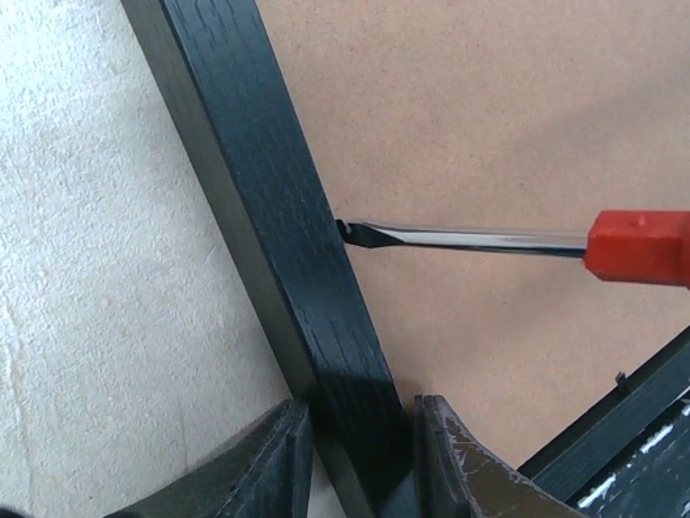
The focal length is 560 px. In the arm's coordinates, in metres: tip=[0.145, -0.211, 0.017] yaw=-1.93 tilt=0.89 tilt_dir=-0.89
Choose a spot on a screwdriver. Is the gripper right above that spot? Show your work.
Screwdriver: pixel (669, 249)
Where the gripper would land: (365, 409)
Gap right in the image ≈ 0.006 m
Gap up in the image ≈ 0.041 m
Image right, in the arm's axes = (cos(yaw), sin(yaw)) = (cos(-1.93), sin(-1.93)) = (-0.352, -0.936)
Image up, in the arm's axes = (-sin(yaw), cos(yaw)) = (0.936, -0.352)
Move = gap right · image right + gap up · image up = 0.006 · (-0.352, -0.936) + 0.041 · (0.936, -0.352) = (0.036, -0.020) m
Goal = tip + move = (0.145, -0.211) + (0.036, -0.020) = (0.181, -0.231) m
Length of the move = √(0.036² + (-0.020)²) = 0.041 m
Lined up (within 0.02 m)? 0.041 ≥ 0.02, so no
